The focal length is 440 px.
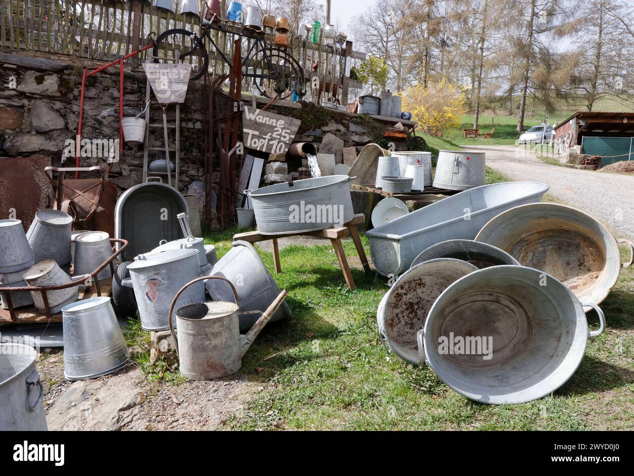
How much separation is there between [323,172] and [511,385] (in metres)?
6.12

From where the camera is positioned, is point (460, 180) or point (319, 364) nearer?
point (319, 364)

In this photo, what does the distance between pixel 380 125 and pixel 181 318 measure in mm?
7712

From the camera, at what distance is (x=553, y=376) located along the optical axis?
2.75m

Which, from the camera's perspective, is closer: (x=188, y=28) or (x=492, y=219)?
(x=492, y=219)

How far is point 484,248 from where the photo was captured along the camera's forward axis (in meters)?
3.48

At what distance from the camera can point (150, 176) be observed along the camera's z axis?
7476 mm

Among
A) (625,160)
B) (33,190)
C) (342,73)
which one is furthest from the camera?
(625,160)

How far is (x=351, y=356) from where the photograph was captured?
3.31m

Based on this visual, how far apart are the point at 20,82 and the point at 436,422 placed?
7.69 m

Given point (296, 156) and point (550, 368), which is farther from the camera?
point (296, 156)

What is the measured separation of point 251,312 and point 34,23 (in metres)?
7.02

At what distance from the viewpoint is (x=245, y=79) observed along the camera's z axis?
9732 mm

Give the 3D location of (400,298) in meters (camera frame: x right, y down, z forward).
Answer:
(0.66, 0.47, 3.47)

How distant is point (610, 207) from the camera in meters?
8.00

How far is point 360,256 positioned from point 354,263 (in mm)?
576

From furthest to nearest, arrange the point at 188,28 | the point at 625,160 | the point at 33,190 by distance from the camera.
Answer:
the point at 625,160, the point at 188,28, the point at 33,190

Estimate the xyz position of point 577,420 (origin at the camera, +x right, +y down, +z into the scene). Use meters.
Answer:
(1.43, 1.01, 2.44)

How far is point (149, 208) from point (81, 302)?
2184 millimetres

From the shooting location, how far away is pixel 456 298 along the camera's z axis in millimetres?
3009

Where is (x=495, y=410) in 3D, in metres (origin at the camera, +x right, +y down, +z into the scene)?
(1.05, 1.01, 2.60)

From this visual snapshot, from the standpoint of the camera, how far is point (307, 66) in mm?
9922

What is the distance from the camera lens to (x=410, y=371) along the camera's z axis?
304 centimetres
